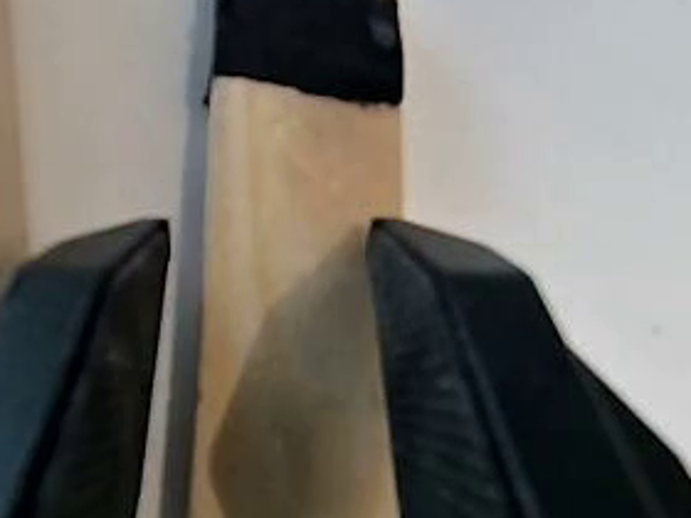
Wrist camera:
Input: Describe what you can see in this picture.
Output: Two dark gripper fingers are open on either side of a pale, wooden-looking bar with a black end, against a whitish background.
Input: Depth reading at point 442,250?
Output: 85 mm
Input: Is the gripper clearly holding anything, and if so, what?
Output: Not clearly; its jaws are open around a bar
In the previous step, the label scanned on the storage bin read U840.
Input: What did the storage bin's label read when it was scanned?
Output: U840
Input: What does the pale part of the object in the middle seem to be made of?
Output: Wood, by the look of it
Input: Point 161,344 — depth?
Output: 104 mm
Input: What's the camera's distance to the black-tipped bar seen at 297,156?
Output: 100 mm
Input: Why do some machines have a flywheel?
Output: A flywheel stores rotational energy and helps keep the machine's speed steady.
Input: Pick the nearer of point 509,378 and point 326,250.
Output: Point 509,378
